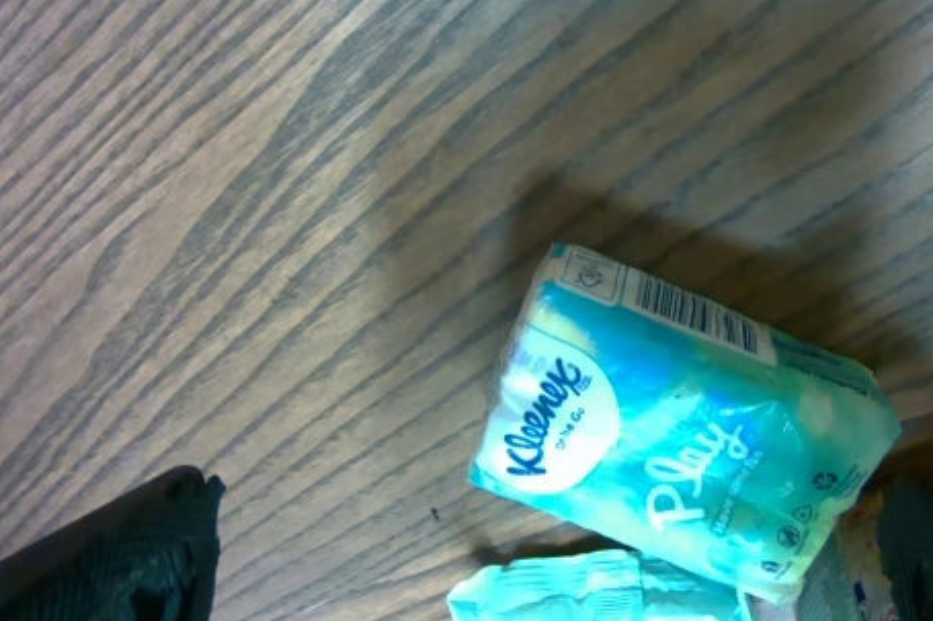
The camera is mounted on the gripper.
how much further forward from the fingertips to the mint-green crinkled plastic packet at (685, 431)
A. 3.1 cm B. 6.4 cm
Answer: A.
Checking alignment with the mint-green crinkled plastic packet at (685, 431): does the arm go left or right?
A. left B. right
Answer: B.
